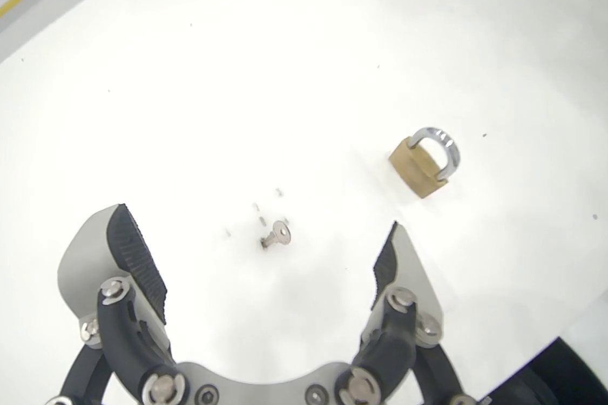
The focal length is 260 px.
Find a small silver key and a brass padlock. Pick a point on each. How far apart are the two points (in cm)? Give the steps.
Small silver key: at (281, 234), depth ~ 21.4 cm
Brass padlock: at (410, 160), depth ~ 19.4 cm
Offset across the image ~ 11.3 cm
Depth offset = 21.4 - 19.4 = 2.0 cm
Straight-line distance = sqrt(offset across the image**2 + depth offset**2) = sqrt(11.3**2 + 2.0**2) = 11.5 cm
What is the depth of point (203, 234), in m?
0.225
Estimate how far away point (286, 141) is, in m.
0.234
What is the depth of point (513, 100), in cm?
22.0
